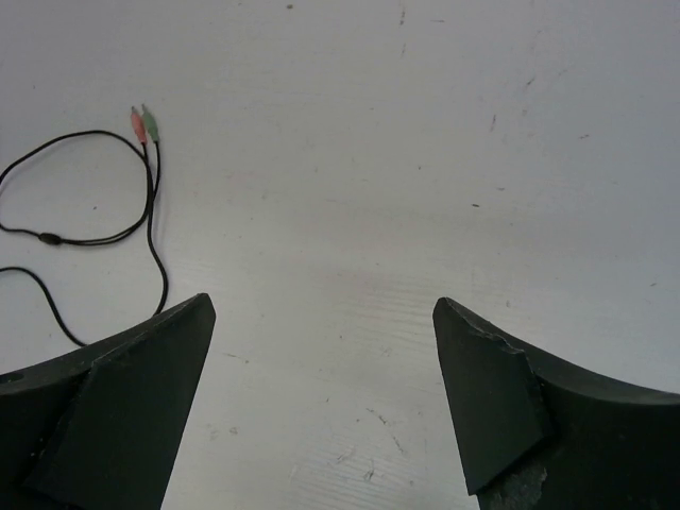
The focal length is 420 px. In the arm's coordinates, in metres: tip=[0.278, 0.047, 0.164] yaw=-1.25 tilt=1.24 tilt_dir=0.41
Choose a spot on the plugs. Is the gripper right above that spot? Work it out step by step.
Plugs: pixel (143, 121)
Going straight down, the gripper lands at: (380, 355)
Gap right in the picture ≈ -0.220 m
Gap up in the picture ≈ 0.222 m
Picture right, in the arm's axes = (cos(yaw), sin(yaw)) = (cos(-1.25), sin(-1.25)) = (0.315, -0.949)
Picture up, in the arm's axes = (-sin(yaw), cos(yaw)) = (0.949, 0.315)
Move = gap right × picture right + gap up × picture up = -0.220 × (0.315, -0.949) + 0.222 × (0.949, 0.315) = (0.141, 0.279) m
Goal = tip + move = (0.278, 0.047) + (0.141, 0.279) = (0.419, 0.326) m
Distance to move = √(0.141² + 0.279²) = 0.313 m
Lined up (within 0.02 m)? 0.313 ≥ 0.02, so no
